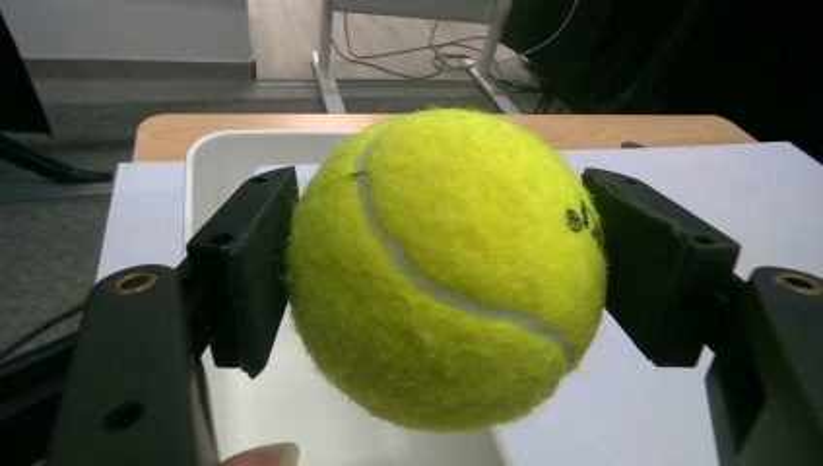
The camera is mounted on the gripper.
In the real world, how wide is the fuzzy yellow-green tennis ball? Close to 5.4 cm.
For this image, determine the depth of the fuzzy yellow-green tennis ball. Roughly 5.9 cm from the viewpoint.
